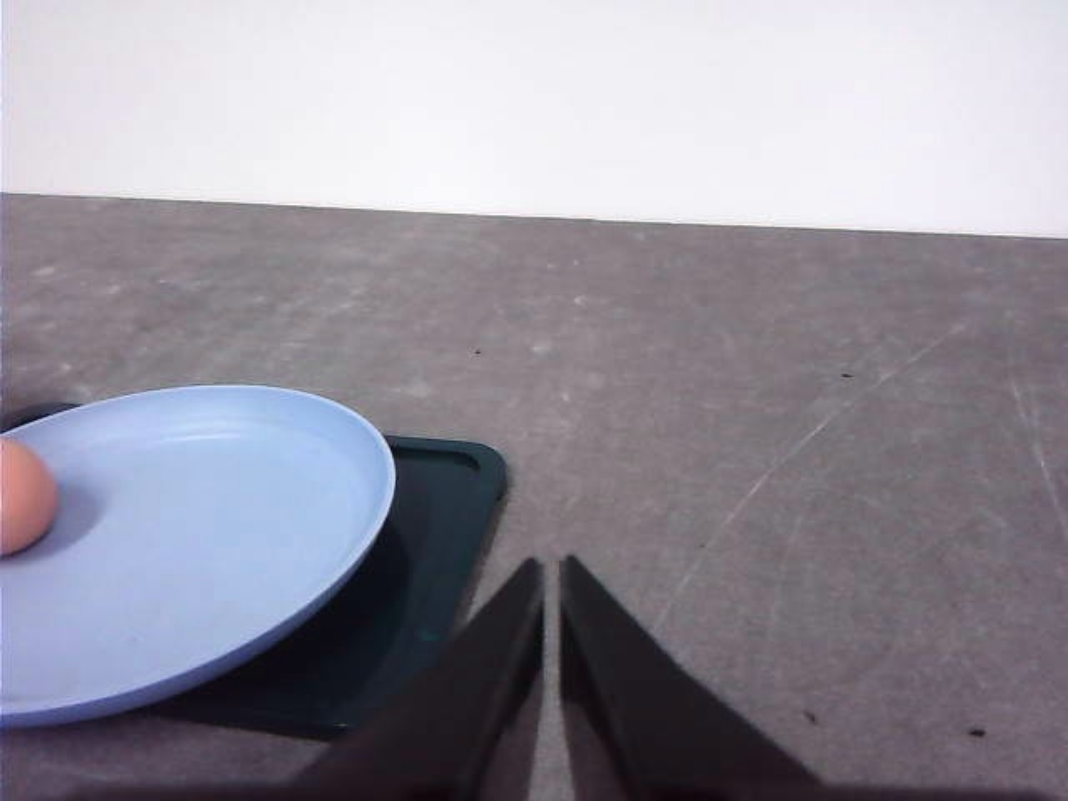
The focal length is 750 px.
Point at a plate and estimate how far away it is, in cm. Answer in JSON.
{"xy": [224, 508], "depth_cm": 32.7}
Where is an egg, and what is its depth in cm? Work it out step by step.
Position in the image: (27, 484)
Edge pixels: (29, 449), (29, 544)
Apparent size = 544 - 449 = 95 px
Real size ≈ 3.8 cm
Distance = focal length * real size / apparent size = 750 * 3.8 / 95 = 30.0 cm
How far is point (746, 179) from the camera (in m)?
0.67
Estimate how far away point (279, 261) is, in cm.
60.9
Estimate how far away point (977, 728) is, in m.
0.25
